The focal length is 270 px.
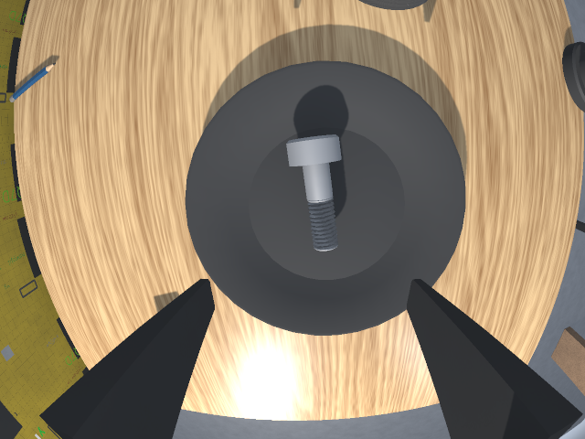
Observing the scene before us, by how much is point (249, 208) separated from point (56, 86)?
296 mm

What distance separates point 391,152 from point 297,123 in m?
0.078

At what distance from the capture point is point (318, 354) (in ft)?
0.871

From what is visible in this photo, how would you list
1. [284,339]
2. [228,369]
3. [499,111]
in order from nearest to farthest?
[499,111] < [284,339] < [228,369]

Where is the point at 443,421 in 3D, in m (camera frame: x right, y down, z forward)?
(0.952, 1.331, 1.174)

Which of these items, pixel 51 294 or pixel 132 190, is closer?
pixel 132 190

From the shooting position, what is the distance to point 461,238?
21.7 centimetres

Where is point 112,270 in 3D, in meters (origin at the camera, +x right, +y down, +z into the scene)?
(-0.211, 0.058, 0.259)

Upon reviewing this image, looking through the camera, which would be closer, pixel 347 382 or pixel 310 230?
pixel 310 230

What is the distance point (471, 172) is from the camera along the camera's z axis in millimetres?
200

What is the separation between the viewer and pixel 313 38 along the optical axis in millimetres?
182

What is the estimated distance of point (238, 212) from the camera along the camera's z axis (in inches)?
8.65

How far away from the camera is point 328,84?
0.176 meters

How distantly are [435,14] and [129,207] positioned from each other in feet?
1.131

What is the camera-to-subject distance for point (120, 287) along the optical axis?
10.42 inches

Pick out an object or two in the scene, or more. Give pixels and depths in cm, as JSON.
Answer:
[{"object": "bolt", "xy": [318, 184], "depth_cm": 18.2}, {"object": "plate", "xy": [373, 198], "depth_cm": 21.0}]

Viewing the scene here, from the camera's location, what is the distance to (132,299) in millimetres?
267

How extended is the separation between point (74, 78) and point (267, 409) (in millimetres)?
482
